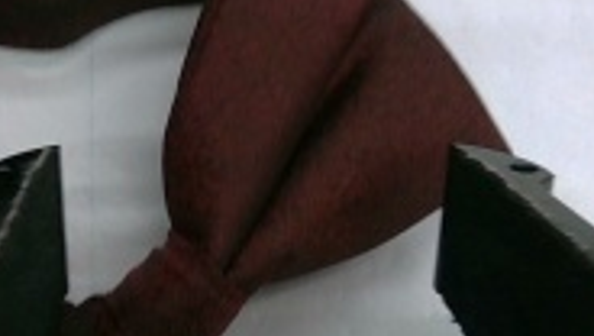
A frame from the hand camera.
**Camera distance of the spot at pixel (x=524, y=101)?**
about 13.3 centimeters

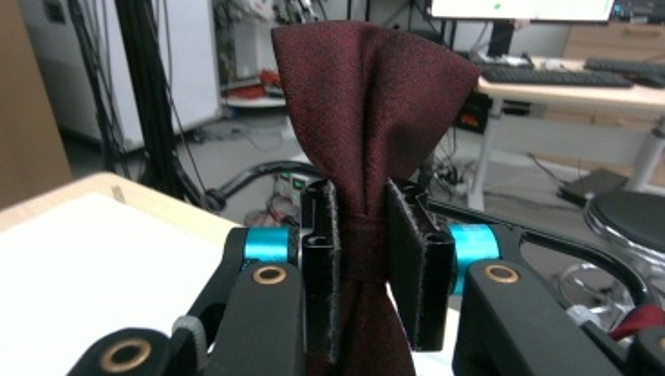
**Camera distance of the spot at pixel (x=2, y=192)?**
about 158.0 centimeters

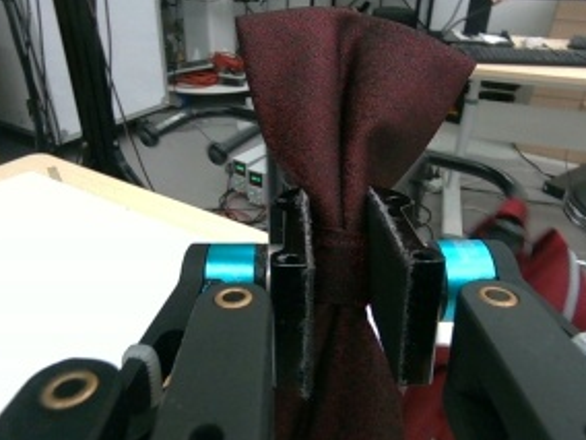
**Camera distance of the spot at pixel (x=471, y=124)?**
about 163.4 centimeters

